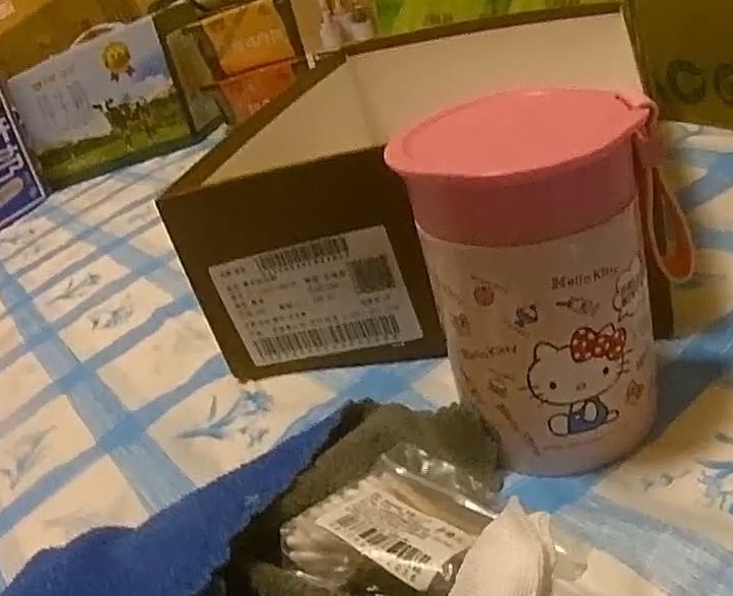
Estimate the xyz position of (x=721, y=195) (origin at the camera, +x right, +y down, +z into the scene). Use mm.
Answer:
(235, -79, 476)

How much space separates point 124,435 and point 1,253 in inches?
24.76

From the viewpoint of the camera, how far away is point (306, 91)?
0.574m

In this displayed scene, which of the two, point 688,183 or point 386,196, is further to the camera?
point 688,183

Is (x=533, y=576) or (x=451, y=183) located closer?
(x=533, y=576)

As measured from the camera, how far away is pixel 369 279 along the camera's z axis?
14.89 inches

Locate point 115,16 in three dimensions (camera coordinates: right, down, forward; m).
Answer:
(-0.590, -0.677, 1.629)

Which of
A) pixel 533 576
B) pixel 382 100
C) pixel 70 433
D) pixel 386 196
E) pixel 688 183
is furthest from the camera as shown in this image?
pixel 382 100

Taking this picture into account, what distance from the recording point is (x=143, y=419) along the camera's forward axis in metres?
0.435

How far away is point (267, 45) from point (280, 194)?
0.649m

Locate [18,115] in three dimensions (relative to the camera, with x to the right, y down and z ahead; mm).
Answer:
(-539, -307, 1077)

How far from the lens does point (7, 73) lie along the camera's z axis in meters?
1.512

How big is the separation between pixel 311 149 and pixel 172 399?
0.220 meters

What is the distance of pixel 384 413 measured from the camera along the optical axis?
33.9 cm

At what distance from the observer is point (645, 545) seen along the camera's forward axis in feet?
0.818

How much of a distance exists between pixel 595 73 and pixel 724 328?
33.6 cm

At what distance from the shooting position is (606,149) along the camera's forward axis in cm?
23.7

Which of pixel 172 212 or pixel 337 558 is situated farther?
pixel 172 212

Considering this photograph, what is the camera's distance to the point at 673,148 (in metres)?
0.565

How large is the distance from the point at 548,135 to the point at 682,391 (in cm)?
14.0

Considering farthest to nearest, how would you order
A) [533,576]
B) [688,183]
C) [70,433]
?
1. [688,183]
2. [70,433]
3. [533,576]

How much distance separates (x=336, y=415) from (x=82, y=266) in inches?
18.95

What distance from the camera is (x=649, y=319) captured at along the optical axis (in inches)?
11.31
